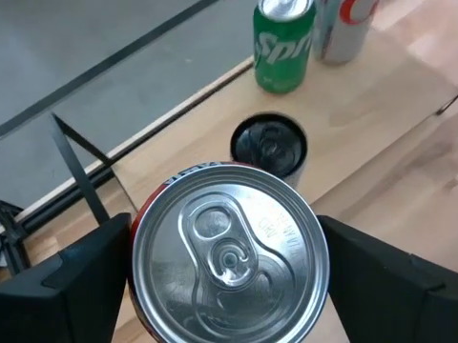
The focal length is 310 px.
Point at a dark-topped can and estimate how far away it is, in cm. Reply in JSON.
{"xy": [269, 146], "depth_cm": 22.3}
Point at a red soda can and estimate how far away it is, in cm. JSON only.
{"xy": [226, 252], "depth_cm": 8.6}
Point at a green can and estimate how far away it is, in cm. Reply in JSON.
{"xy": [283, 43], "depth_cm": 32.0}
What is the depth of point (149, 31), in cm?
167.1
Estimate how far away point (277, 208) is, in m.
0.09
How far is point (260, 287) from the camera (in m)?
0.08
